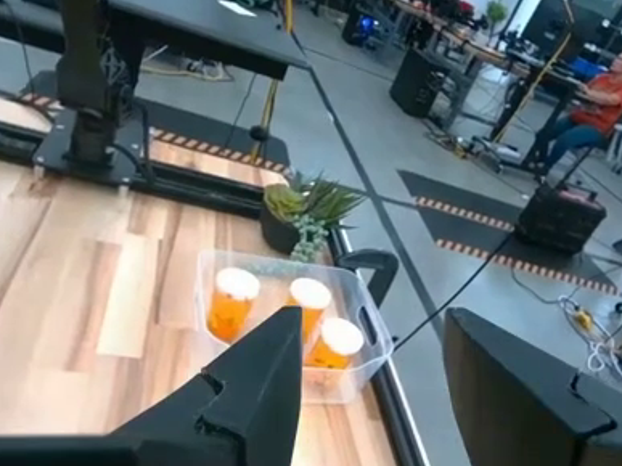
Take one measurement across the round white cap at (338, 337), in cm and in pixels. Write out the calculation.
True size ≈ 4.6 cm
Endpoints: (322, 337), (364, 337)
Size in the image = 364 − 322 = 42 px
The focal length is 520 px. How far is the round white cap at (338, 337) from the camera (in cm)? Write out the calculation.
Depth = focal length × true size ÷ size in the image = 520 × 4.6 ÷ 42 = 57.0 cm
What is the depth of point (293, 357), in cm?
8.7
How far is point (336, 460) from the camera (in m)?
0.493
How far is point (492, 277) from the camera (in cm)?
300.6
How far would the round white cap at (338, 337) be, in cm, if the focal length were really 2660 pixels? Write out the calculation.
Depth = focal length × true size ÷ size in the image = 2660 × 4.6 ÷ 42 = 291.3 cm
